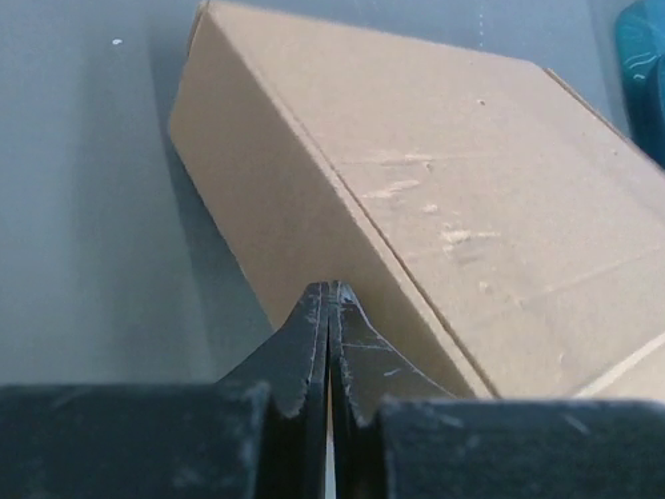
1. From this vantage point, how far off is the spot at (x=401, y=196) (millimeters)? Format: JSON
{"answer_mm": 158}
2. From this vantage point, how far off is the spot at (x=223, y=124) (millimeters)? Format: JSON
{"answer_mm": 181}
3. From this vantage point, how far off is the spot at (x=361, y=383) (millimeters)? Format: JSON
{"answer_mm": 80}
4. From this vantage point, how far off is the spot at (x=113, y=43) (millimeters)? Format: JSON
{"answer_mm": 221}
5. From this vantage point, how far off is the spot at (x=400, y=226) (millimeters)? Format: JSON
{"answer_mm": 149}
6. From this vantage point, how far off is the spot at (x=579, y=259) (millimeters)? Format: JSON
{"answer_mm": 182}
